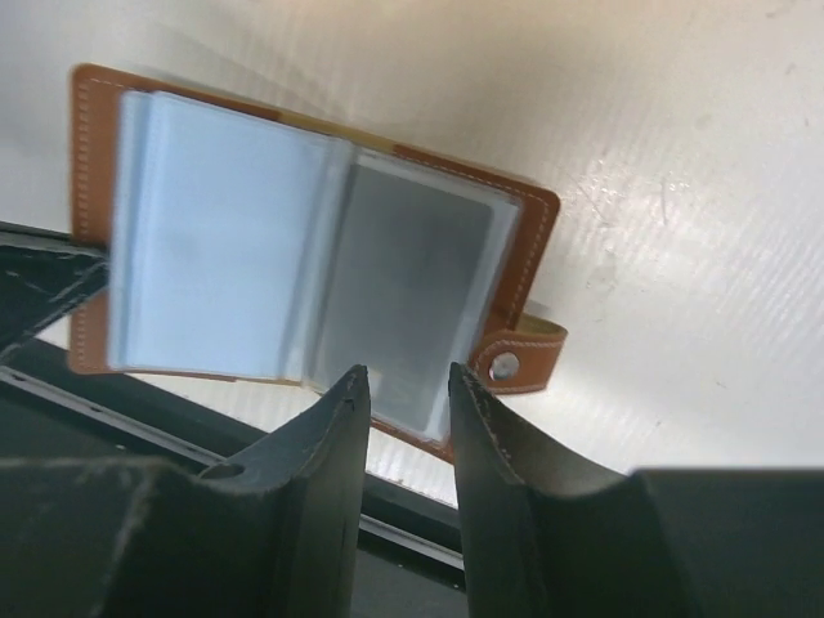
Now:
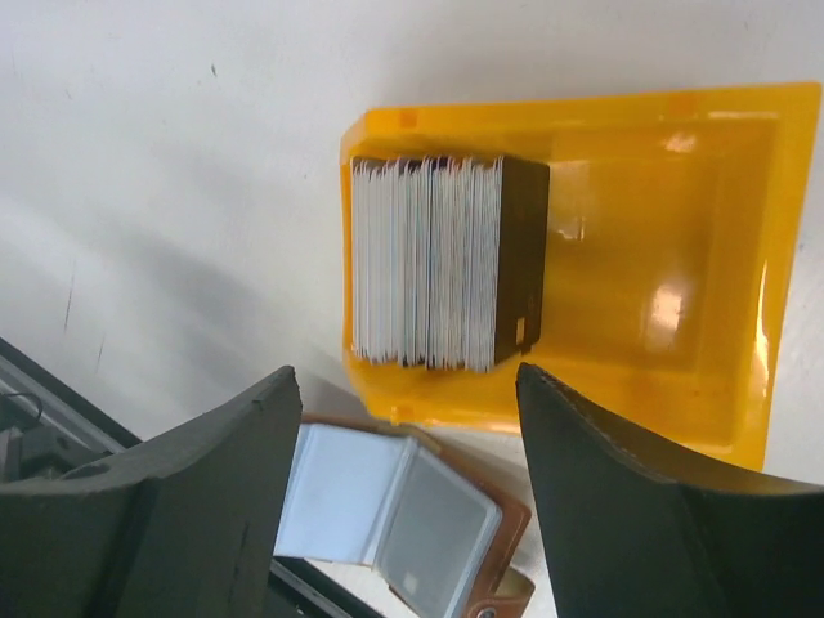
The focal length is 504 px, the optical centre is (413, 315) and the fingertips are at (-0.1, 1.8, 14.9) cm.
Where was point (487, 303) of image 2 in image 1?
out of view
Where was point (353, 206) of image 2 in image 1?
out of view
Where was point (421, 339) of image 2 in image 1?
out of view
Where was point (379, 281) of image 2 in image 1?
out of view
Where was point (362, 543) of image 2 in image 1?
[277, 347]
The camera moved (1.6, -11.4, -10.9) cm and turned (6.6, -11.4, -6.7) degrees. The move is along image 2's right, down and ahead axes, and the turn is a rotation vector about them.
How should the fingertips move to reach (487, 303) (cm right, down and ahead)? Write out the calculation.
Same point in image 1: out of view, so can't triangulate
Depth by eye ≈ 20.1 cm
Right of the camera = (x - centre x) × depth / focal length = (487 - 413) × 20.1 / 504 = 3.0 cm
Down from the camera = (y - centre y) × depth / focal length = (303 - 315) × 20.1 / 504 = -0.5 cm
Offset = (right, down, depth) - fingertips = (3.0, -0.5, 20.1) - (-0.1, 1.8, 14.9) = (3.1, -2.3, 5.2) cm
Would closing now pinch that exact spot? no
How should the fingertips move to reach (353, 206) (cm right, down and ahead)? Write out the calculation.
Same point in image 1: out of view, so can't triangulate
Depth by eye ≈ 21.5 cm
Right of the camera = (x - centre x) × depth / focal length = (353 - 413) × 21.5 / 504 = -2.6 cm
Down from the camera = (y - centre y) × depth / focal length = (206 - 315) × 21.5 / 504 = -4.6 cm
Offset = (right, down, depth) - fingertips = (-2.6, -4.6, 21.5) - (-0.1, 1.8, 14.9) = (-2.5, -6.4, 6.6) cm
Would closing now pinch that exact spot? no
